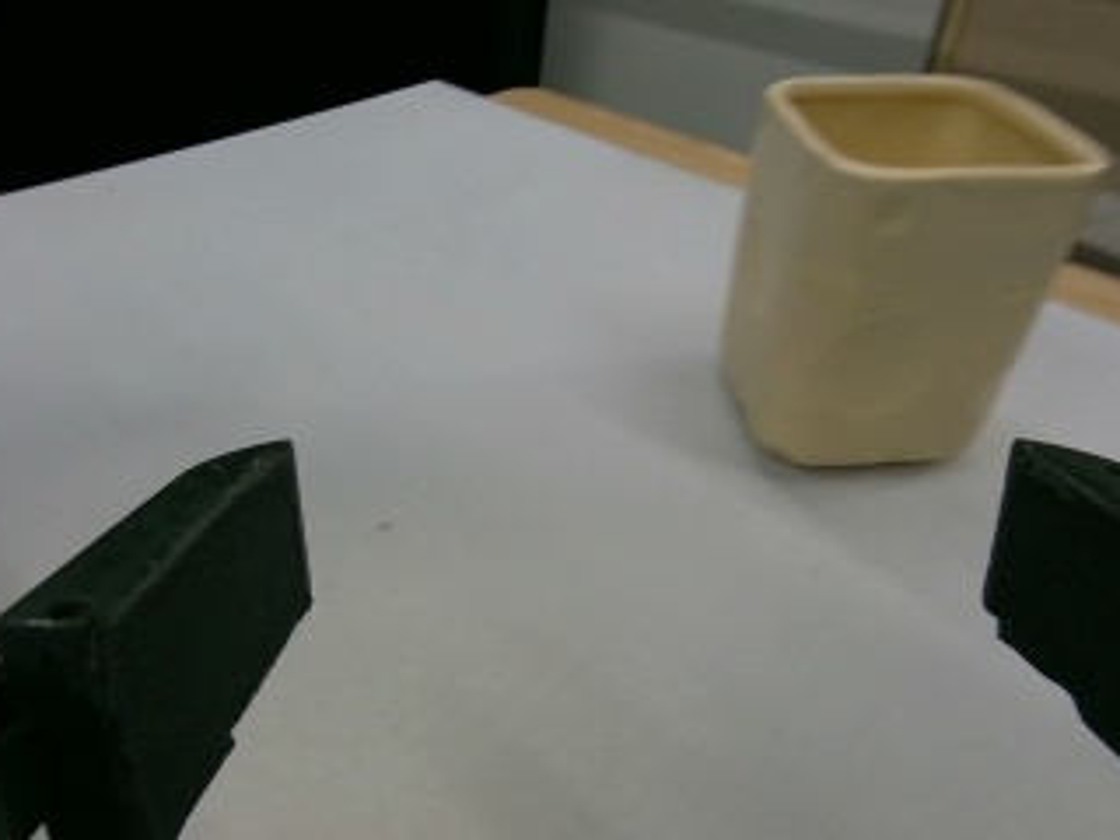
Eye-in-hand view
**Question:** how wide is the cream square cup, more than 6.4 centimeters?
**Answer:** Yep

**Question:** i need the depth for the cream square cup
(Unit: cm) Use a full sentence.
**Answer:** Measured from the camera, the cream square cup is 20 centimeters away.

